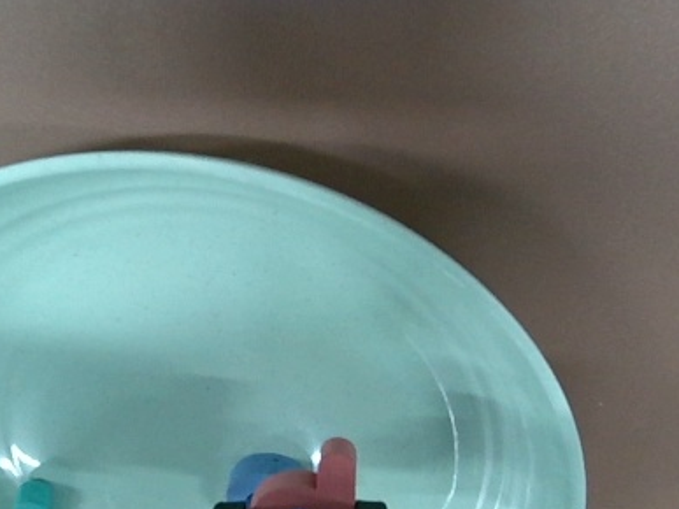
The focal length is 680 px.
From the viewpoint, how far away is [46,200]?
0.142m

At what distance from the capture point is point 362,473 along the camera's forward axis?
0.185m

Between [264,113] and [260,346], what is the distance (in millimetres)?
57

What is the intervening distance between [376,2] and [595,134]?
5.5 centimetres

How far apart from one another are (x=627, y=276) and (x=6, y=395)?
0.531 feet

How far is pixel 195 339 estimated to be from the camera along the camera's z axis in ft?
0.553

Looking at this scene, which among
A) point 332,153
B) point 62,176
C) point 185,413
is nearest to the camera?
point 62,176

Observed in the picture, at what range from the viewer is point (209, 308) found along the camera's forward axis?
0.164 meters

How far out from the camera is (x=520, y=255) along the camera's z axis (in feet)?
0.531

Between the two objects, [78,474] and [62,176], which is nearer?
[62,176]

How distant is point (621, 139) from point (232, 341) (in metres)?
0.101

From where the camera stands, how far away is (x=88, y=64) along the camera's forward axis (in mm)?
146

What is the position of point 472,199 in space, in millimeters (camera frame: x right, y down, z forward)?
(30, -12, 156)

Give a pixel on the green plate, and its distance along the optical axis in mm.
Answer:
[125,313], 165 mm

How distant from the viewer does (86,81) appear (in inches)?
5.80

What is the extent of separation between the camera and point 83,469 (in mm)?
191

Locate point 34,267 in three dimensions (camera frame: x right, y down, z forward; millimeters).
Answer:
(-71, 3, 157)

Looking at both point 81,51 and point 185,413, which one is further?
point 185,413
